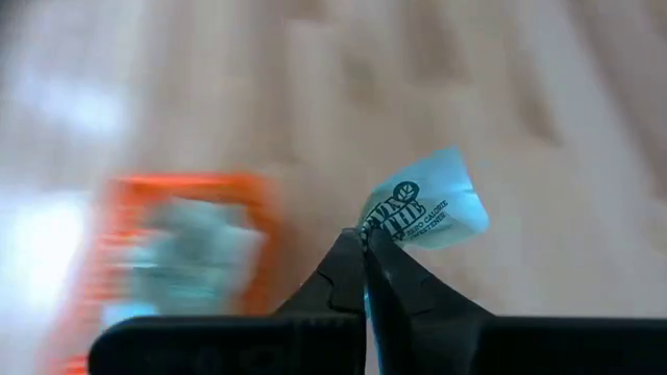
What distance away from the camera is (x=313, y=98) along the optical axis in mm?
273

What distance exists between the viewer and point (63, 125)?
323 millimetres

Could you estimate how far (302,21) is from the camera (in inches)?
11.99

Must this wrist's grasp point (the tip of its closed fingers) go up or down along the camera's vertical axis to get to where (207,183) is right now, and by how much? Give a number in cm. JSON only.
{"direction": "up", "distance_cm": 2.3}

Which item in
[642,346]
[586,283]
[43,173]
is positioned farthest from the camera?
[43,173]

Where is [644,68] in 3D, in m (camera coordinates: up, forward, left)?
(0.082, 0.226, -0.208)

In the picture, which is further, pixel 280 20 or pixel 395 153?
pixel 280 20

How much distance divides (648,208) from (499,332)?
23.2 centimetres

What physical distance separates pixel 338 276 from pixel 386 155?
0.178 meters

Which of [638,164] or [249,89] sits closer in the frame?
[638,164]

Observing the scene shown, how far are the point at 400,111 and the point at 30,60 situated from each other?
0.409m

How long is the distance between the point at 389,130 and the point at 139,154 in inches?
8.45

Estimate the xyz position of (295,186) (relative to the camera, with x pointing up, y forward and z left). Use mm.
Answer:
(2, 250, 30)

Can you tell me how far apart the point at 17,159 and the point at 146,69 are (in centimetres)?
15.0

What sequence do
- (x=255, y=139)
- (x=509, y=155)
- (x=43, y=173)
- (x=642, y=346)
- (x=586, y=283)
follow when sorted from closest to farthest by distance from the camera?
(x=642, y=346), (x=586, y=283), (x=509, y=155), (x=255, y=139), (x=43, y=173)

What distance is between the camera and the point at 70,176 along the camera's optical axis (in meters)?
0.299

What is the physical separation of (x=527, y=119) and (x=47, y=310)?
15.07 inches

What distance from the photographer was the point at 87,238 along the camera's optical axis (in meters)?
0.273

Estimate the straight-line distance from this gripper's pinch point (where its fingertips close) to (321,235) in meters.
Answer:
0.126

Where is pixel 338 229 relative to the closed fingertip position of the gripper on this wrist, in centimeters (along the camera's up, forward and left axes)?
(-0.8, 12.2, 0.9)

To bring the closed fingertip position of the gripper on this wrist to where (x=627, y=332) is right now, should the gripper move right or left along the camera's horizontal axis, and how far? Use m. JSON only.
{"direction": "right", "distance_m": 0.021}

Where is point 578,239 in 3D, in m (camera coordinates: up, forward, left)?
(-0.029, 0.199, -0.145)

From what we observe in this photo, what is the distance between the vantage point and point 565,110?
0.745 feet

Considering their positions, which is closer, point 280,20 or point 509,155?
point 509,155

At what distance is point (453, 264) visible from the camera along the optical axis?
20.9 cm

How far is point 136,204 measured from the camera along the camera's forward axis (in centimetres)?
21.6

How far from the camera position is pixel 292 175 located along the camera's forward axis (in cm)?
25.3
